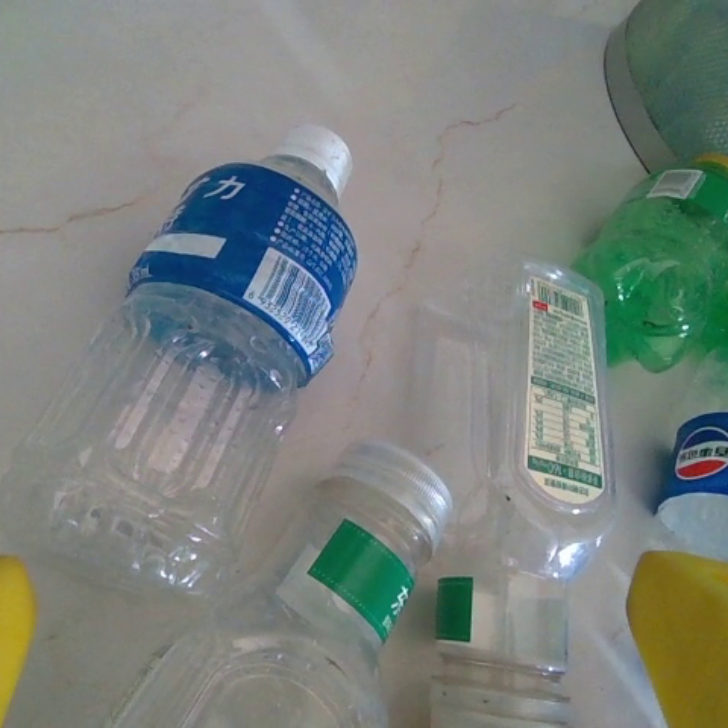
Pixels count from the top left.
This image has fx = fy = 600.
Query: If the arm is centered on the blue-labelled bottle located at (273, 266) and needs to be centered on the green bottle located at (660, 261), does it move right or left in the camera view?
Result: right
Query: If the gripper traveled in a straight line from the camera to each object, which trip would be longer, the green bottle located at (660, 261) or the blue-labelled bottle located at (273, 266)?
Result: the green bottle
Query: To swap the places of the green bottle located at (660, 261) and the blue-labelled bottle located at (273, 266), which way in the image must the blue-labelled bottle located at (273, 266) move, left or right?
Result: right
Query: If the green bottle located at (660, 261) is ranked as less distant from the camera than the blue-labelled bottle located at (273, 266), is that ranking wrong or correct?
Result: wrong
